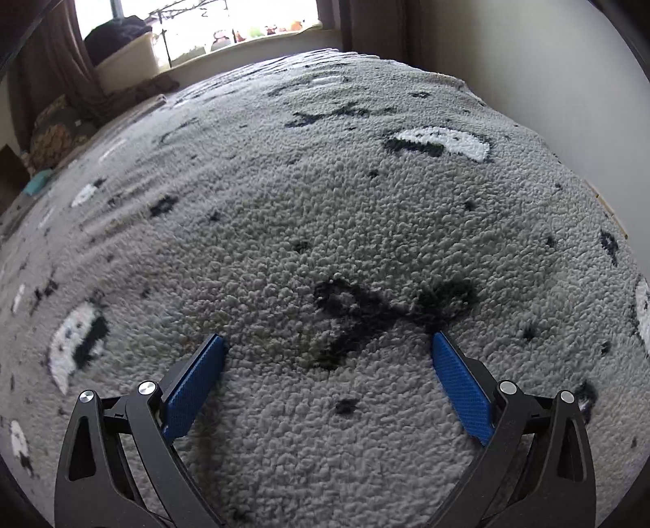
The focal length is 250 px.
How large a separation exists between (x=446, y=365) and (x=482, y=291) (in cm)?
4.5

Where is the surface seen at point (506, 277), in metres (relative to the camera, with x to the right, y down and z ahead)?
(0.094, 0.005, 0.105)

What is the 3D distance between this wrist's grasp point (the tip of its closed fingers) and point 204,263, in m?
0.08

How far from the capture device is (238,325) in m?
0.11

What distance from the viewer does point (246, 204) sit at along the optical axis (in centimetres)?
15.4

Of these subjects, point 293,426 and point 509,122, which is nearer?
point 293,426

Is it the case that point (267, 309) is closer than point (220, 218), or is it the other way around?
point (267, 309)

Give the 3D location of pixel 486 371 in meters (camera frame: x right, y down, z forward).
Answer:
(0.058, 0.037, 0.070)

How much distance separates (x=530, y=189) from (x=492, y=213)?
61 mm

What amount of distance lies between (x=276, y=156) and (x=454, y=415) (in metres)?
0.20

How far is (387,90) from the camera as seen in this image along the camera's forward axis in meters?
0.26

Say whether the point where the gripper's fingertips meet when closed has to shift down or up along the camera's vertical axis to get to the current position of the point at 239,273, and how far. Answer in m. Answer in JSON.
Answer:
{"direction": "up", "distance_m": 0.033}

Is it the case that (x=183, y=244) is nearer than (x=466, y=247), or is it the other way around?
(x=466, y=247)

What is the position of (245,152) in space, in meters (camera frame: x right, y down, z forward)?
(-0.070, -0.102, 0.198)

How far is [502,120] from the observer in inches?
8.75

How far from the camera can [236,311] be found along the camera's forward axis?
112mm

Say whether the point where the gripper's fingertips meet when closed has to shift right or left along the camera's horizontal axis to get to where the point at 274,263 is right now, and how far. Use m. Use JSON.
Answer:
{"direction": "left", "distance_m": 0.026}

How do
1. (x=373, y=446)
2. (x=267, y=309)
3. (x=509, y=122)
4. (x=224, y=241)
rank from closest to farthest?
1. (x=373, y=446)
2. (x=267, y=309)
3. (x=224, y=241)
4. (x=509, y=122)

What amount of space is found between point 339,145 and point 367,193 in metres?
0.07

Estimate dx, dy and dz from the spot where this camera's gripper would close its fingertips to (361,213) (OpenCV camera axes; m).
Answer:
(0.020, -0.066, 0.008)

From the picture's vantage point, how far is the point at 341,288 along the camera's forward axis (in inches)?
4.48

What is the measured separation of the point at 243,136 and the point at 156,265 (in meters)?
0.16

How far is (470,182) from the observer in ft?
0.47

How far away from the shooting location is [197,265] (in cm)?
13.1

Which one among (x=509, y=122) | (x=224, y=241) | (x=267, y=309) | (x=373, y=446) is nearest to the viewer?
(x=373, y=446)

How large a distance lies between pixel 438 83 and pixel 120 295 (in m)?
0.47

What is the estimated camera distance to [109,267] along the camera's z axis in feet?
0.47
